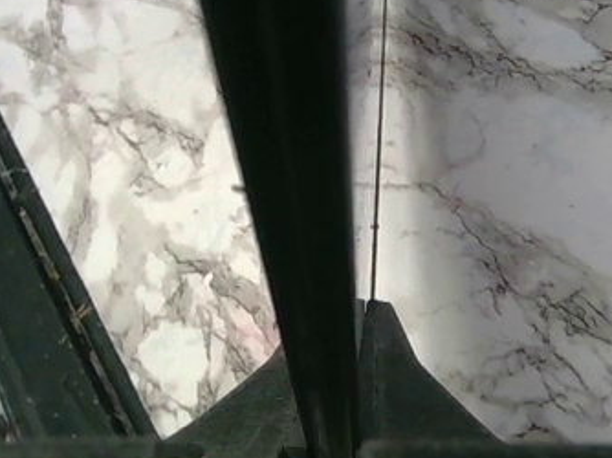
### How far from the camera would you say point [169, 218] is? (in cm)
It's about 45.1 centimetres away.

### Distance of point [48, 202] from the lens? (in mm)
It's roughly 522 millimetres from the lens.

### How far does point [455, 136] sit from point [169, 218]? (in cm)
roughly 18.7 centimetres

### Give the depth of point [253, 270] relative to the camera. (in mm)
About 402 millimetres.

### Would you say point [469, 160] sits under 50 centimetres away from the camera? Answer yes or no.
yes

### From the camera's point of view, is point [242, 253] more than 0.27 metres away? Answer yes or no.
yes

